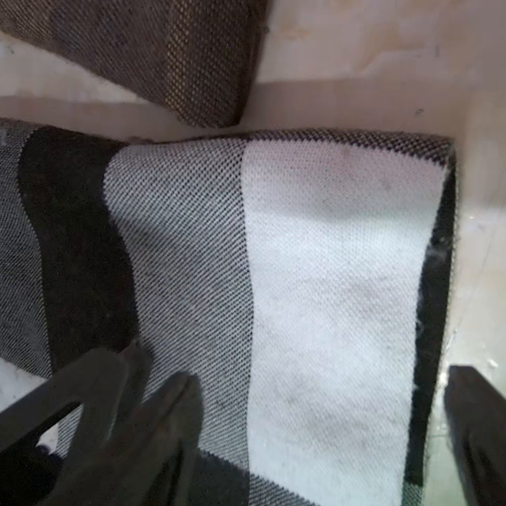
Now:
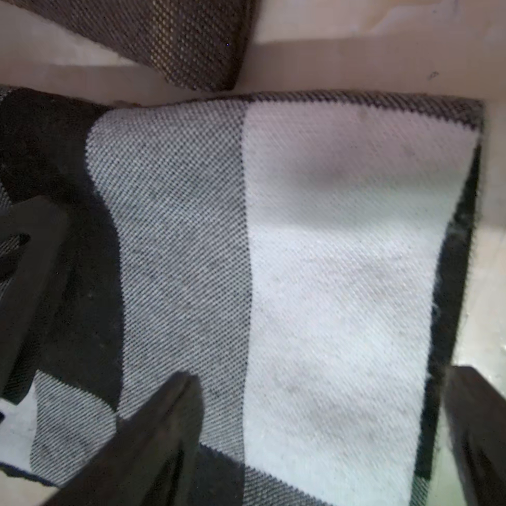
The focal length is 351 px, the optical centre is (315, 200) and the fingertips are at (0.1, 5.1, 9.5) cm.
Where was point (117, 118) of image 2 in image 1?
[131, 154]
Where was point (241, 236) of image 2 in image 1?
[242, 259]
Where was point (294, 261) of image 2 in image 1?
[290, 282]
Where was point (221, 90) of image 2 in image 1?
[228, 126]
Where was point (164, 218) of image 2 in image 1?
[173, 244]
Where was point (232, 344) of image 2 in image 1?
[236, 358]
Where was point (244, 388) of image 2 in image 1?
[248, 399]
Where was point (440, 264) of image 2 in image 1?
[422, 283]
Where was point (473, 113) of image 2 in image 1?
[442, 151]
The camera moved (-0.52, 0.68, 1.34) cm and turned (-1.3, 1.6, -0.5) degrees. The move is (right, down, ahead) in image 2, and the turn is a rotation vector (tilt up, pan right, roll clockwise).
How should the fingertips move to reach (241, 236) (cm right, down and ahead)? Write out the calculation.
Same point in image 1: (242, 259)
Lens distortion: small, but non-square pixels can throw off triangulation
Depth by eye ≈ 13.9 cm
Right of the camera = (x − centre x) × depth ÷ focal length = (241 − 315) × 13.9 ÷ 351 = -2.9 cm
Down from the camera = (y − centre y) × depth ÷ focal length = (236 − 200) × 13.9 ÷ 351 = 1.4 cm
From the fingertips = (right, down, depth) − fingertips = (-2.9, 1.4, 13.9) − (0.1, 5.1, 9.5) = (-3.0, -3.7, 4.4) cm
If I closed now, would that point be between the fingertips? no
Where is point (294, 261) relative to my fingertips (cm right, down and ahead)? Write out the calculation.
Same point in image 1: (290, 282)
Lens distortion: small, but non-square pixels can throw off triangulation
Depth by eye ≈ 13.6 cm
Right of the camera ≈ -0.8 cm
Down from the camera ≈ 2.2 cm
From the fingertips = (right, down, depth) − fingertips = (-0.8, 2.2, 13.6) − (0.1, 5.1, 9.5) = (-0.9, -2.9, 4.1) cm
If I closed now, would that point be between the fingertips? no
